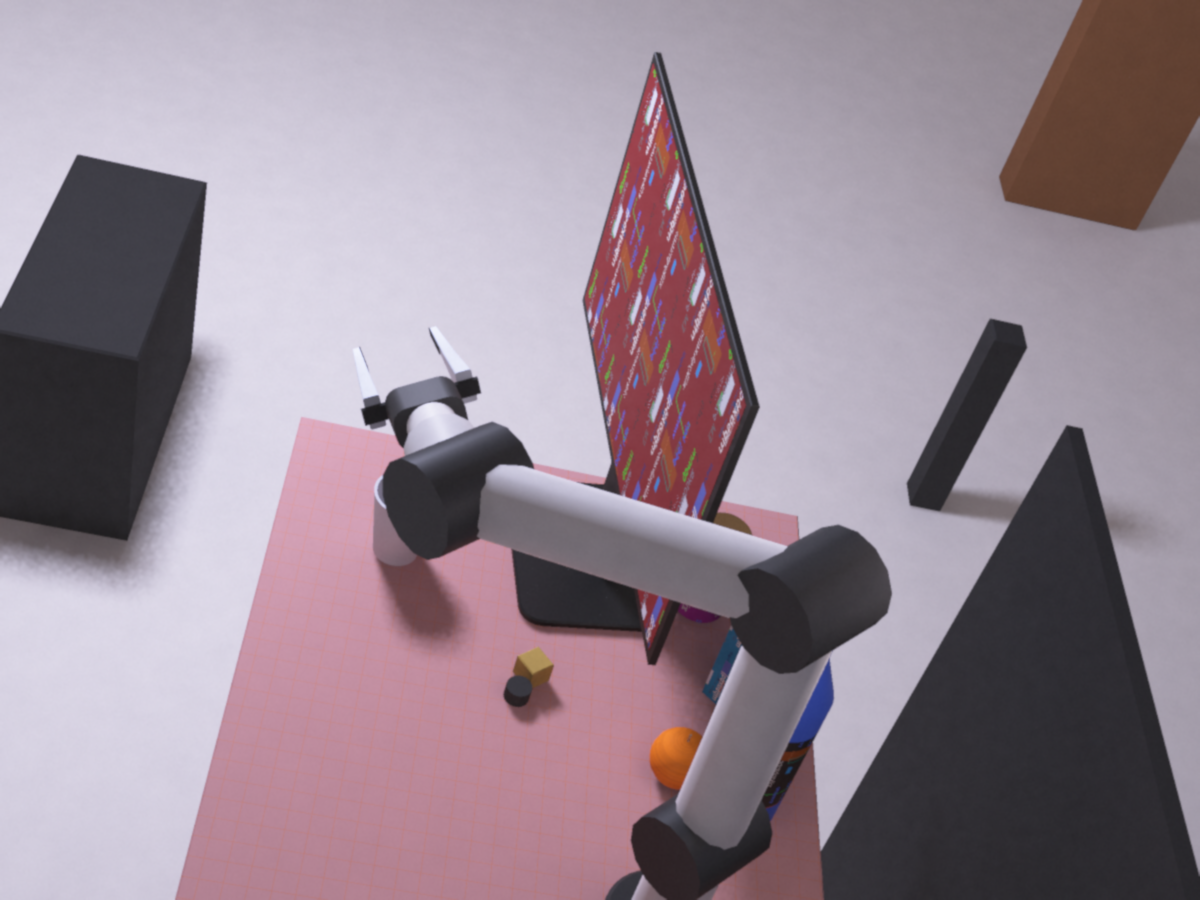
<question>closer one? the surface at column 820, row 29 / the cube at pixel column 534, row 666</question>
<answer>the cube at pixel column 534, row 666</answer>
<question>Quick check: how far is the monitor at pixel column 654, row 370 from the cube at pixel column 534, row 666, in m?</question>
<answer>about 0.33 m</answer>
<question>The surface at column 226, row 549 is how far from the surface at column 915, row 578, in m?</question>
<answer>about 1.34 m</answer>
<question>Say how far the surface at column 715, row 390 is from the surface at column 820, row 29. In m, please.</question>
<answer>about 3.72 m</answer>
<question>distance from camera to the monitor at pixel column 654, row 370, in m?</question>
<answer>about 1.66 m</answer>
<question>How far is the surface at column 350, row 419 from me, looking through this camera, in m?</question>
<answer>about 3.27 m</answer>
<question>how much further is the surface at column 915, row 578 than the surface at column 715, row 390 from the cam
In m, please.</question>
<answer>about 1.85 m</answer>
